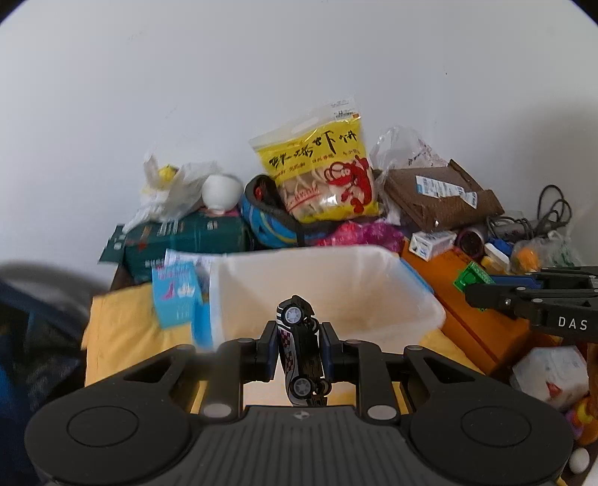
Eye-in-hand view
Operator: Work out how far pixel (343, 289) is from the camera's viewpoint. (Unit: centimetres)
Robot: 45.9
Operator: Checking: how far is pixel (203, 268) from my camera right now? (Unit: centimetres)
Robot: 51.8
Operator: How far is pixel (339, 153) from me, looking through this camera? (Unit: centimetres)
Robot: 59.3
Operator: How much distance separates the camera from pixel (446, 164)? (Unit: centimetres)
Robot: 68.6
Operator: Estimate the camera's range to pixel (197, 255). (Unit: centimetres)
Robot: 53.5
